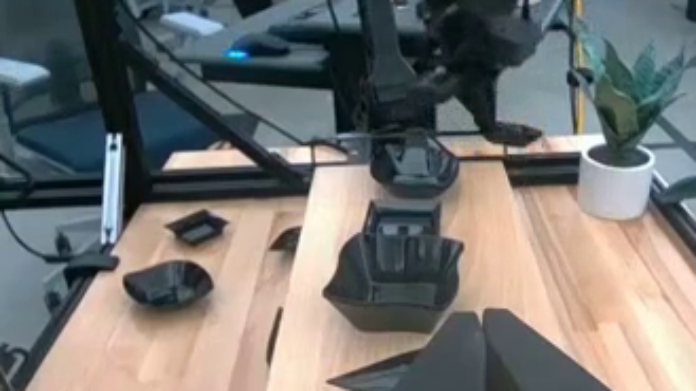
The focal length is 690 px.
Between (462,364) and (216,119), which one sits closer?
(462,364)

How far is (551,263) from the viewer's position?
795mm

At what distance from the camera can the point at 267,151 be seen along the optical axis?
995 mm

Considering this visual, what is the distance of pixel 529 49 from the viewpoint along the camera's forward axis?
0.688 metres

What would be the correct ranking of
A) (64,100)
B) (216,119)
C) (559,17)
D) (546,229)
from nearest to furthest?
(546,229) < (216,119) < (559,17) < (64,100)

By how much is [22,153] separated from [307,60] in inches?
43.41

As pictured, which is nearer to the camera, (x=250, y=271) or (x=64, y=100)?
(x=250, y=271)

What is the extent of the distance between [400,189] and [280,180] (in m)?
0.394

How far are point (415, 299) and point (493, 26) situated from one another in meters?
0.340

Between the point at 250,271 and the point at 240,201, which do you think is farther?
the point at 240,201

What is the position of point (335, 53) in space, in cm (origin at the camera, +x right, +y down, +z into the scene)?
(-2.0, -27.5, 135.5)

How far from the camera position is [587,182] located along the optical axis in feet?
2.920

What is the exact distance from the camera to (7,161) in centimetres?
105.9

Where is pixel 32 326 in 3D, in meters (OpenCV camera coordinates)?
(-0.935, 0.395, 2.136)

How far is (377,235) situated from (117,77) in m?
0.547

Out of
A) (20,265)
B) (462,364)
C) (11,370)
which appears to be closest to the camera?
(462,364)

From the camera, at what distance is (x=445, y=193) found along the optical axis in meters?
0.650

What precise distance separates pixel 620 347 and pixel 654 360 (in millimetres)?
34

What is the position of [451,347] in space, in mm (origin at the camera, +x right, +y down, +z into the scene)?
(14, 20, 88)

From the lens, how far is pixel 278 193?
0.995 metres

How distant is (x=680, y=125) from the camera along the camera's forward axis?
10.796 feet

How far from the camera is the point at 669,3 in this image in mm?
5356

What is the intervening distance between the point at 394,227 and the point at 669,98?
47.8cm
